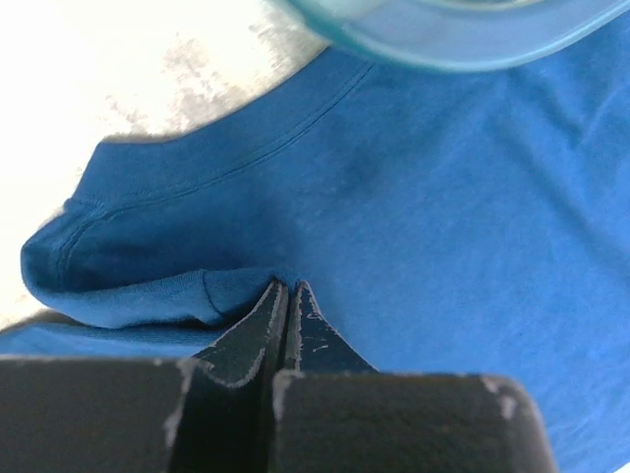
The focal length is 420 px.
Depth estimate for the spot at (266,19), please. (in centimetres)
The depth is 16.3 centimetres.
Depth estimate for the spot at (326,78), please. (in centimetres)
The depth is 17.8 centimetres.
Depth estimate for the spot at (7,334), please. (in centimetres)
The depth is 18.6 centimetres.
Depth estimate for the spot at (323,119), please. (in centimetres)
The depth is 18.6 centimetres.
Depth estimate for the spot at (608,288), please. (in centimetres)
The depth is 32.5 centimetres.
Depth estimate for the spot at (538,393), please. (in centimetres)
The depth is 36.0 centimetres.
